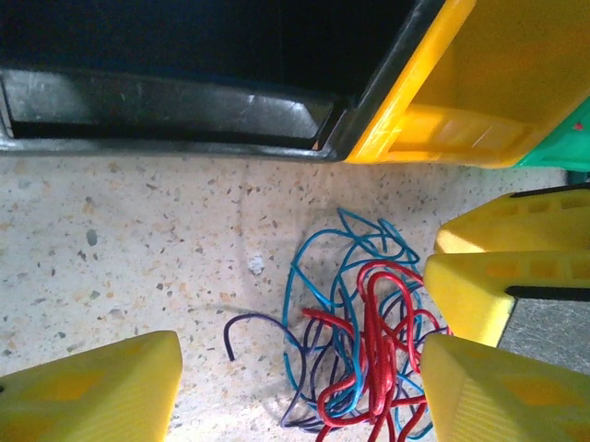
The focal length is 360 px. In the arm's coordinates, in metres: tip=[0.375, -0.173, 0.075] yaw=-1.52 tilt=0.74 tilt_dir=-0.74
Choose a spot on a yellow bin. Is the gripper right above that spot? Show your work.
Yellow bin: at (496, 73)
Going straight down, the gripper lands at: (216, 307)
Gap right in the picture ≈ 0.147 m
Gap up in the picture ≈ 0.118 m
Picture right, in the arm's axes = (cos(yaw), sin(yaw)) = (cos(-1.52), sin(-1.52)) = (0.051, -0.999)
Picture up, in the arm's axes = (-sin(yaw), cos(yaw)) = (0.999, 0.051)
Move = gap right × picture right + gap up × picture up = 0.147 × (0.051, -0.999) + 0.118 × (0.999, 0.051) = (0.125, -0.141) m
New position = tip + move = (0.375, -0.173) + (0.125, -0.141) = (0.500, -0.314) m
Length of the move = √(0.125² + (-0.141)²) = 0.188 m
Lined up (within 0.02 m)? 0.188 ≥ 0.02, so no
